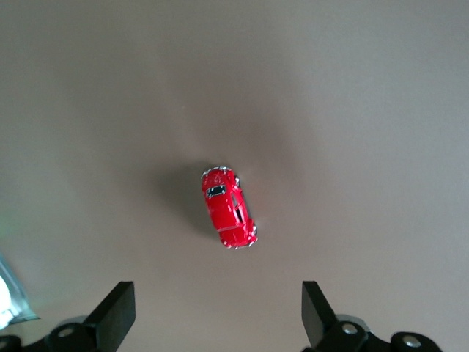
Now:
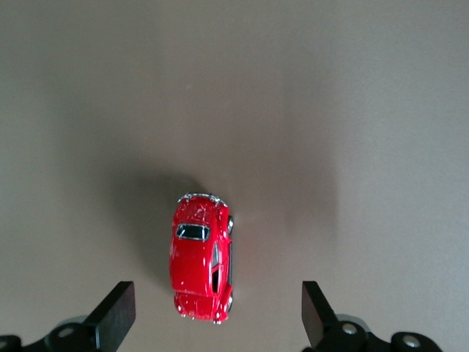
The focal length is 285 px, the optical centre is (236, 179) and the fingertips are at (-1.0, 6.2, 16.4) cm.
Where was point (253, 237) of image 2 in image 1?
[254, 184]
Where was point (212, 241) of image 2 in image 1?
[229, 192]
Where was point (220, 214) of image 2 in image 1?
[229, 175]
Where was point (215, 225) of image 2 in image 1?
[227, 183]
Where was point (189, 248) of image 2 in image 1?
[217, 202]
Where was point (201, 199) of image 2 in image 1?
[214, 171]
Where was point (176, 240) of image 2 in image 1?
[208, 201]
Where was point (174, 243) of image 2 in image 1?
[208, 203]
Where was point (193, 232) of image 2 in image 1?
[216, 191]
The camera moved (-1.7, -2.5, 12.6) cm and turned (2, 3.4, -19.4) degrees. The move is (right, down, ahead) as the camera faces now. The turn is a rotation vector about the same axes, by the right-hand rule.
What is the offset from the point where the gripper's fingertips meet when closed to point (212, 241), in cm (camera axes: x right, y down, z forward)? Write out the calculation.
Same point in image 1: (229, 192)
Lens distortion: small
Without the rotation = (229, 192) rotated by (-2, -3.4, 19.4) degrees = (207, 196)
Parallax in y = 196 − 241 = -45 px
Pixels from centre = 196 − 179 = 17 px
Depth = (focal length × move down − pixels from centre × move ahead) ÷ parallax = (285 × (-2.5) − 17 × 12.6) ÷ (-45) = (-712.5 − 214.2) ÷ (-45) = -926.7 ÷ (-45) = 20.6 cm
Right of the camera = (x − centre x) × depth ÷ focal length = (212 − 236) × 20.6 ÷ 285 = -1.7 cm
Down from the camera = (y − centre y) × depth ÷ focal length = (241 − 179) × 20.6 ÷ 285 = 4.5 cm
Offset = (right, down, depth) − fingertips = (-1.7, 4.5, 20.6) − (-1.0, 6.2, 16.4) = (-0.7, -1.7, 4.2) cm
If I closed now, would that point be between the fingertips? no
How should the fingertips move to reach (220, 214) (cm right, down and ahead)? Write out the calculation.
Same point in image 1: (229, 175)
Lens distortion: small
Without the rotation = (229, 175) rotated by (-2, -3.4, 19.4) degrees = (212, 180)
Parallax in y = 180 − 214 = -34 px
Pixels from centre = 180 − 179 = 1 px
Depth = (focal length × move down − pixels from centre × move ahead) ÷ parallax = (285 × (-2.5) − 1 × 12.6) ÷ (-34) = (-712.5 − 12.6) ÷ (-34) = -725.1 ÷ (-34) = 21.3 cm
Right of the camera = (x − centre x) × depth ÷ focal length = (220 − 236) × 21.3 ÷ 285 = -1.2 cm
Down from the camera = (y − centre y) × depth ÷ focal length = (214 − 179) × 21.3 ÷ 285 = 2.6 cm
Offset = (right, down, depth) − fingertips = (-1.2, 2.6, 21.3) − (-1.0, 6.2, 16.4) = (-0.2, -3.6, 4.9) cm
If I closed now, would that point be between the fingertips? no
